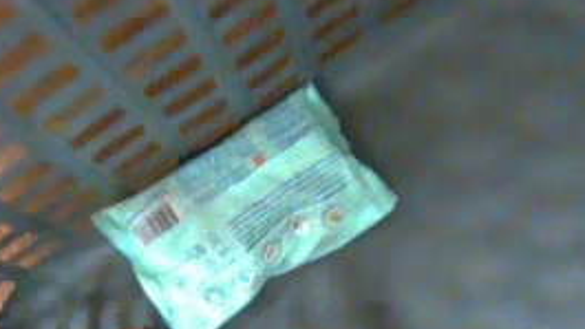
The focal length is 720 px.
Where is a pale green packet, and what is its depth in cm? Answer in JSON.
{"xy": [277, 197], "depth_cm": 34.2}
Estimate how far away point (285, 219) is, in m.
0.34
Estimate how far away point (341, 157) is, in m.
0.34
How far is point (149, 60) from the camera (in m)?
0.26
